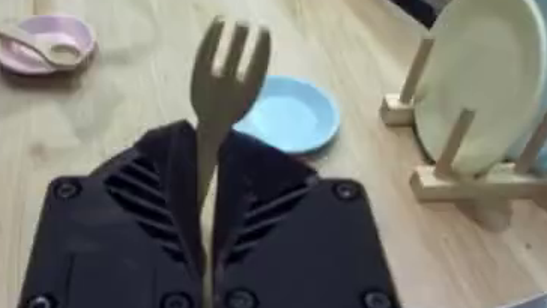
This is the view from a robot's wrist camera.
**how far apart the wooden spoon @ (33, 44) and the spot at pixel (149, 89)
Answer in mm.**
101 millimeters.

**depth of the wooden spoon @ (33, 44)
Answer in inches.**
16.0 inches.

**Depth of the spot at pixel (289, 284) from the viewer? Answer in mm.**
123 millimeters.

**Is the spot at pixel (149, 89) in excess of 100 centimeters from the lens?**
No.

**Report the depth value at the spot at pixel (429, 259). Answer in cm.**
32.6 centimeters.

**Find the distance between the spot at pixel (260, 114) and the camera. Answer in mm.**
391 millimeters.

